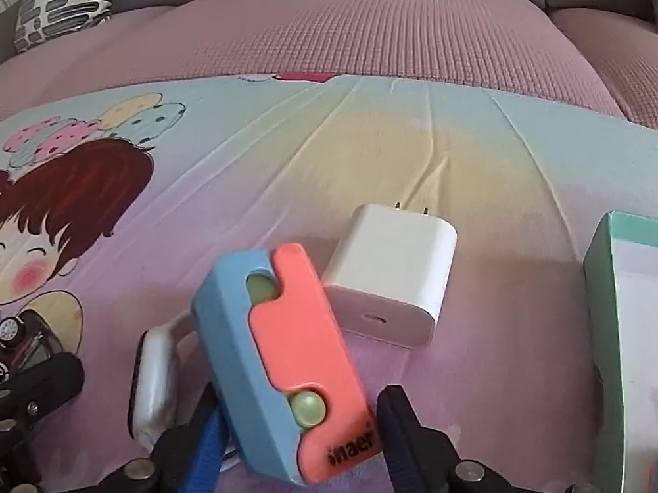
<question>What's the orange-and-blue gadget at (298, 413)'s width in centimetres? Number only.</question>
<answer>3.7</answer>
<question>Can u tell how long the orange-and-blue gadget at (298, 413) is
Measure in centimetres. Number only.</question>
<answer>6.7</answer>
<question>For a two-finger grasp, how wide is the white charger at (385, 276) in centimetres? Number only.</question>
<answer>4.0</answer>
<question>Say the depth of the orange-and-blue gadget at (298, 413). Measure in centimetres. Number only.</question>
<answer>10.1</answer>
